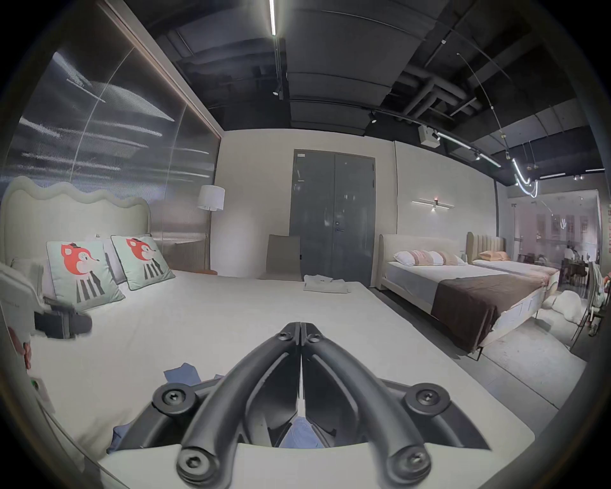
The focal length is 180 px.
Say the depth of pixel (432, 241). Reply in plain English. Maybe 2.79 meters.
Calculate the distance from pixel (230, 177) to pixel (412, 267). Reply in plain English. Around 3.19 meters, point to point.
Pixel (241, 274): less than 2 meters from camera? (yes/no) No
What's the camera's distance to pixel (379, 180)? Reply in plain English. 2.93 meters, roughly.
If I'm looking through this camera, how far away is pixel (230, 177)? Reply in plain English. Maybe 2.79 meters.
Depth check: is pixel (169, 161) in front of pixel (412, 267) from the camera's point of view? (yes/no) Yes
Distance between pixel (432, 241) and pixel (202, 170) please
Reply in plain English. Around 4.11 meters.
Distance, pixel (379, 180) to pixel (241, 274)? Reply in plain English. Approximately 2.90 meters.
